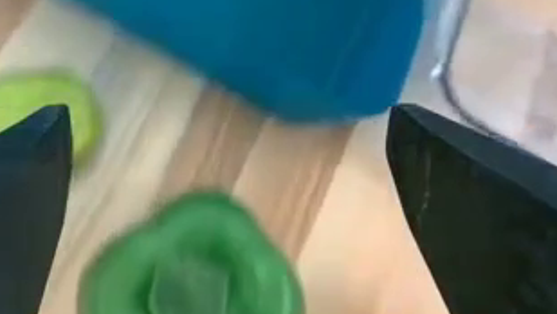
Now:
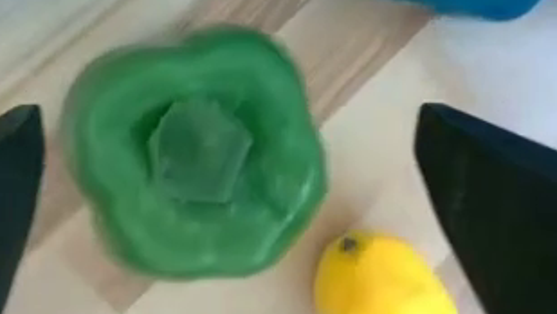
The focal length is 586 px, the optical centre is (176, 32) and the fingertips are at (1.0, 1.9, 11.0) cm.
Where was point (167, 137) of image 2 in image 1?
[161, 297]
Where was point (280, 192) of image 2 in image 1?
[265, 309]
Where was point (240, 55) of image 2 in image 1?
[197, 213]
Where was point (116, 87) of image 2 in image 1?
[109, 271]
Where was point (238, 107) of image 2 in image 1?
[208, 253]
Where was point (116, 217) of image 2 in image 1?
out of view
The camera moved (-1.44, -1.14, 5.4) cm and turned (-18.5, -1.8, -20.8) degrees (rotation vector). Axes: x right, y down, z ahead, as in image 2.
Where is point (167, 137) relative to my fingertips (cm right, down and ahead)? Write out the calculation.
In image 1: (161, 297)
Lens distortion: small
Without the rotation = (161, 297) rotated by (18.5, 1.8, 20.8) degrees = (127, 78)
Parallax in y = 78 − 137 = -59 px
Pixels from centre = 78 − 32 = 46 px
Depth = (focal length × move down − pixels from centre × move ahead) ÷ parallax = (586 × (-1.14) − 46 × 5.4) ÷ (-59) = (-668.04 − 248.4) ÷ (-59) = -916.44 ÷ (-59) = 15.5 cm
Right of the camera = (x − centre x) × depth ÷ focal length = (167 − 176) × 15.5 ÷ 586 = -0.2 cm
Down from the camera = (y − centre y) × depth ÷ focal length = (137 − 32) × 15.5 ÷ 586 = 2.8 cm
Offset = (right, down, depth) − fingertips = (-0.2, 2.8, 15.5) − (1.0, 1.9, 11.0) = (-1.2, 0.9, 4.5) cm
Is that point where the fingertips would close? no
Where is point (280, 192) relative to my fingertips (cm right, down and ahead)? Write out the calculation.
In image 1: (265, 309)
Lens distortion: small
Without the rotation = (265, 309) rotated by (18.5, 1.8, 20.8) degrees = (212, 121)
Parallax in y = 121 − 192 = -71 px
Pixels from centre = 121 − 32 = 89 px
Depth = (focal length × move down − pixels from centre × move ahead) ÷ parallax = (586 × (-1.14) − 89 × 5.4) ÷ (-71) = (-668.04 − 480.6) ÷ (-71) = -1148.64 ÷ (-71) = 16.2 cm
Right of the camera = (x − centre x) × depth ÷ focal length = (280 − 176) × 16.2 ÷ 586 = 2.9 cm
Down from the camera = (y − centre y) × depth ÷ focal length = (192 − 32) × 16.2 ÷ 586 = 4.4 cm
Offset = (right, down, depth) − fingertips = (2.9, 4.4, 16.2) − (1.0, 1.9, 11.0) = (1.9, 2.5, 5.2) cm
Is that point where the fingertips would close? no
